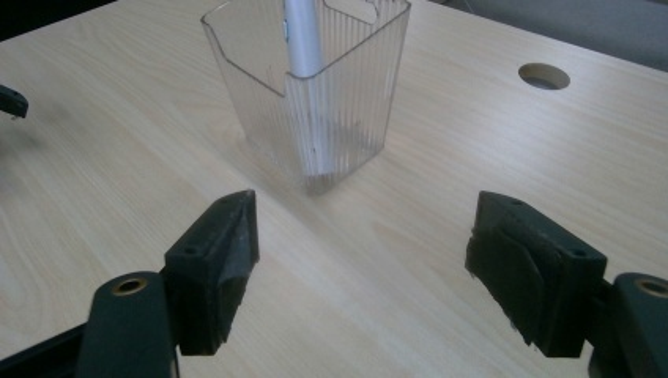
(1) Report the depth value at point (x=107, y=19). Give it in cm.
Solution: 45.2
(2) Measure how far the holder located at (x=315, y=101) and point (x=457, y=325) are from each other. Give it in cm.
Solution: 15.4
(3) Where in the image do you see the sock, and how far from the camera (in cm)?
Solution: Sock not visible.
